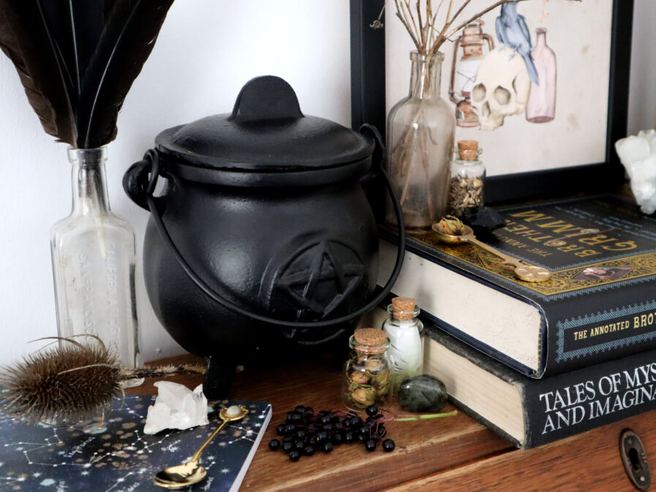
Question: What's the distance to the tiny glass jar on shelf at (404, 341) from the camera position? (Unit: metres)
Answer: 0.728

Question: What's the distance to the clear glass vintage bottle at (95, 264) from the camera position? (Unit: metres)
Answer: 0.730

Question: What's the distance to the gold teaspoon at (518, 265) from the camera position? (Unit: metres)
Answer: 0.727

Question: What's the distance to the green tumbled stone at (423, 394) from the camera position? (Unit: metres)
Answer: 0.704

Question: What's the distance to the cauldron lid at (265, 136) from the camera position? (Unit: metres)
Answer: 0.678

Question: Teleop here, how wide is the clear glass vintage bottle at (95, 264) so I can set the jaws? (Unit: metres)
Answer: 0.052

